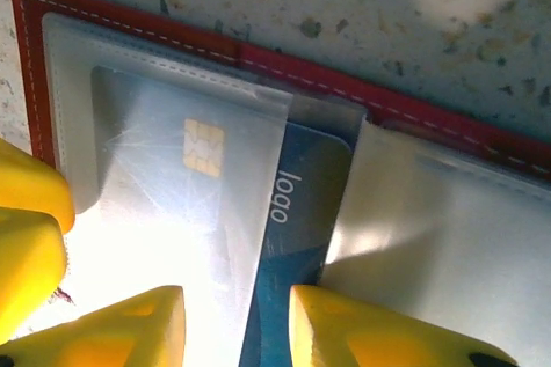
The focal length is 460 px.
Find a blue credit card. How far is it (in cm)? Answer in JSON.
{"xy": [314, 158], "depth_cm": 7.7}
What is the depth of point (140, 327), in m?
0.072
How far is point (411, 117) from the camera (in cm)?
6.9
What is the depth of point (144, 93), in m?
0.092
